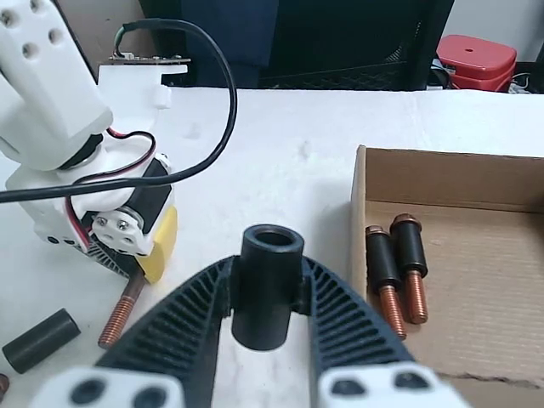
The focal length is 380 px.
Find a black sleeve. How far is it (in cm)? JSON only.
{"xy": [265, 301], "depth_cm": 12.8}
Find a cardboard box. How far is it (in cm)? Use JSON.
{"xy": [442, 174], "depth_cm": 28.9}
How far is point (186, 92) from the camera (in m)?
0.489
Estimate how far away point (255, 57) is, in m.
0.529
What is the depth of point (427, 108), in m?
0.439
